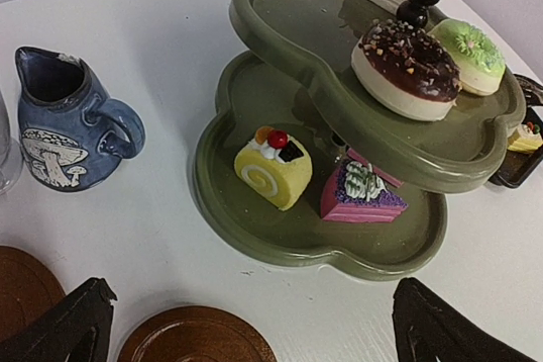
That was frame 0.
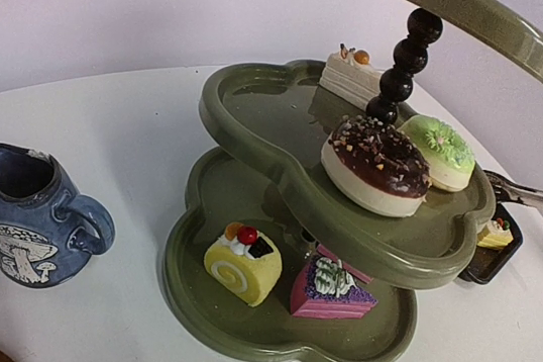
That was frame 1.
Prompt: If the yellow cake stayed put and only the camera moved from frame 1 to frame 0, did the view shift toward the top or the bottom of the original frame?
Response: The bottom.

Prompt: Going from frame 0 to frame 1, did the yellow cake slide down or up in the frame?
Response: Down.

